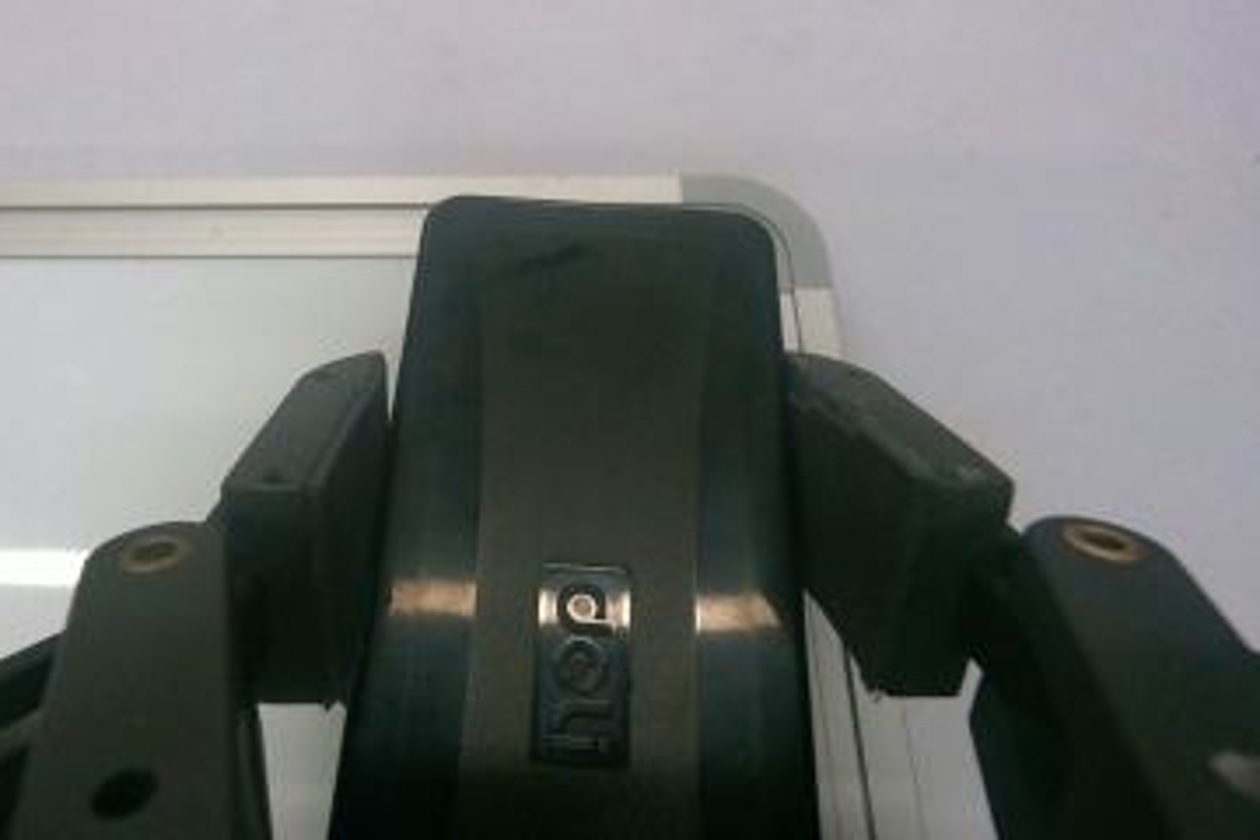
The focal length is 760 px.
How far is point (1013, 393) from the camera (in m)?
0.141
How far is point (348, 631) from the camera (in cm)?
7.7
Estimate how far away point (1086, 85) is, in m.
0.173
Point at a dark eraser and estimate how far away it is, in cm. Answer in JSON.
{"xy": [593, 579], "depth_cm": 8.2}
